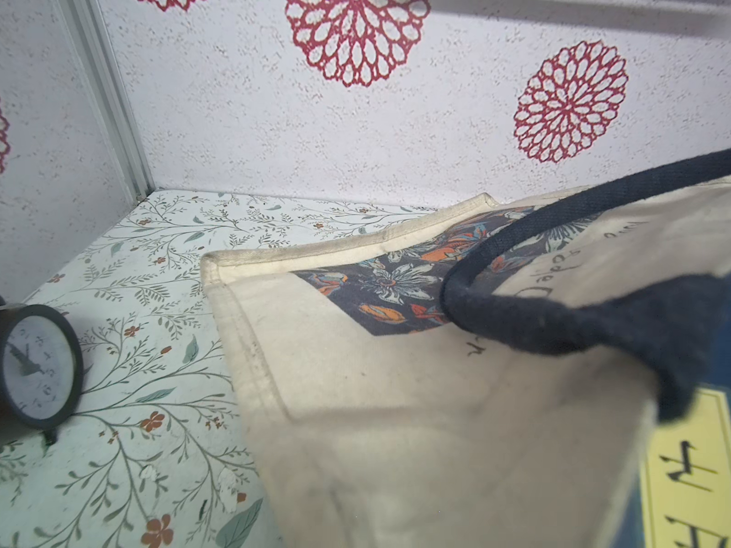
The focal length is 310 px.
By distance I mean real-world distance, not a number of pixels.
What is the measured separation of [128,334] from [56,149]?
0.302 metres

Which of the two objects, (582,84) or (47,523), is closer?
(47,523)

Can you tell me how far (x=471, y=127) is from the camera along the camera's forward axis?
1.702 ft

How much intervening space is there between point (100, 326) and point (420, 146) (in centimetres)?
50.0

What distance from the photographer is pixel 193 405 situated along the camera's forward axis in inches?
9.98

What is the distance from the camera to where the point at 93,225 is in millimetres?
473

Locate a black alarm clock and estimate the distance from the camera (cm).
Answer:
(32,365), 21.5 cm

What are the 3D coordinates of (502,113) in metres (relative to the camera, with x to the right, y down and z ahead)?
(0.224, -0.248, 0.507)

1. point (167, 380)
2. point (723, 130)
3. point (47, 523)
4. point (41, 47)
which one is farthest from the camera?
point (723, 130)

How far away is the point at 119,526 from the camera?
7.57 inches

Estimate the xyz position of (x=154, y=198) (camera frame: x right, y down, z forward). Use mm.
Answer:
(-347, -116, 498)

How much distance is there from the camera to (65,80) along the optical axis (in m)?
0.408

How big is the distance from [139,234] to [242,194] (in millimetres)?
169

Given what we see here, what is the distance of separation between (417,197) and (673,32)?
0.415 m

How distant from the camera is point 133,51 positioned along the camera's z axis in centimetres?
44.3

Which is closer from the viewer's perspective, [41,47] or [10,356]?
[10,356]

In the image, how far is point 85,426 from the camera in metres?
0.234

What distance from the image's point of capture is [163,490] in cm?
20.9
